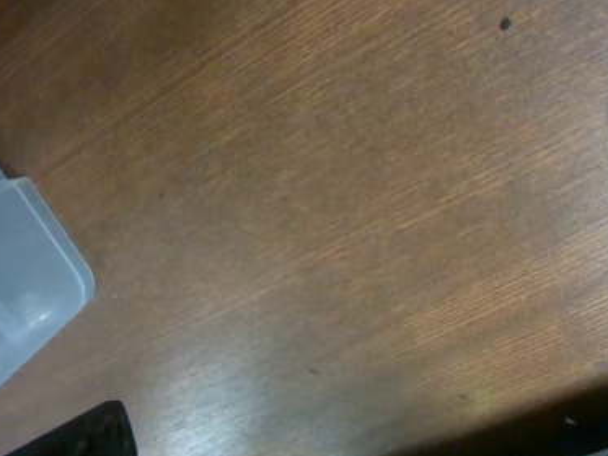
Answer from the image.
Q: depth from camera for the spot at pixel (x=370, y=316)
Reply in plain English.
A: The spot at pixel (x=370, y=316) lies at roughly 270 mm from the camera.
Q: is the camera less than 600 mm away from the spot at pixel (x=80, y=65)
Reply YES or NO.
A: YES
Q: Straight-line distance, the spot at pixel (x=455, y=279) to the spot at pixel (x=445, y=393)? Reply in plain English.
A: The distance of the spot at pixel (x=455, y=279) from the spot at pixel (x=445, y=393) is about 68 mm.
